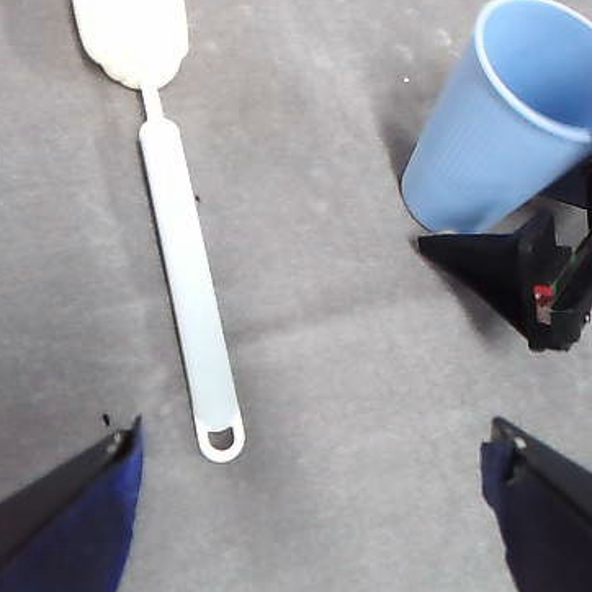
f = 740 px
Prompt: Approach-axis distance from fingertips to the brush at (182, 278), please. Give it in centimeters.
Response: Roughly 19.0 cm

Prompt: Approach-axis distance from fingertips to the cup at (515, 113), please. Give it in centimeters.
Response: Roughly 20.3 cm

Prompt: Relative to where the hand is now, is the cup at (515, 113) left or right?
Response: Right

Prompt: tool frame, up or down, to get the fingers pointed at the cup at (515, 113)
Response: Up

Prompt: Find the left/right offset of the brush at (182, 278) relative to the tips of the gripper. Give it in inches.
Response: 2.3 in to the left

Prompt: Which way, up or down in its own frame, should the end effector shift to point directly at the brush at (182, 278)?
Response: Down

